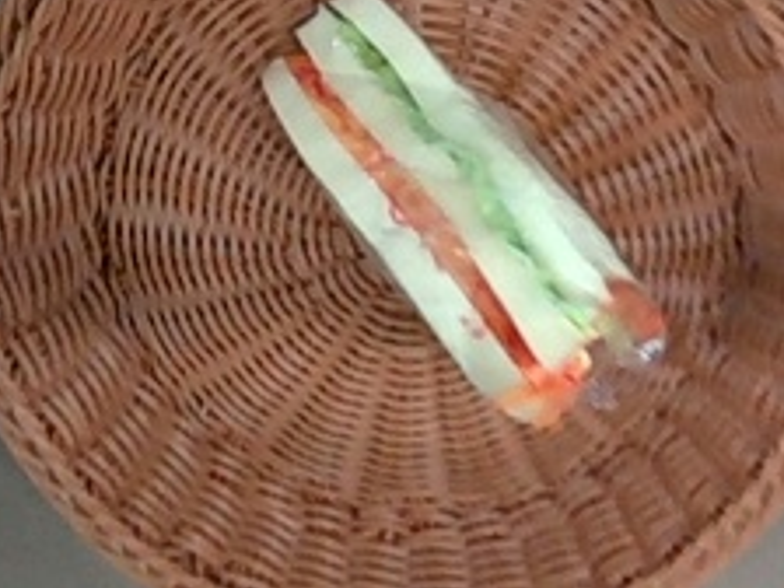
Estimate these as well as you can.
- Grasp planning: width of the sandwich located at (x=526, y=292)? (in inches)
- 2.0 in.
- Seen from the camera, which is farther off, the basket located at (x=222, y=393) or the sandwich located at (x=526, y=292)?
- The basket.
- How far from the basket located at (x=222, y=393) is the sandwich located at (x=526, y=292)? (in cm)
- 17.3 cm.
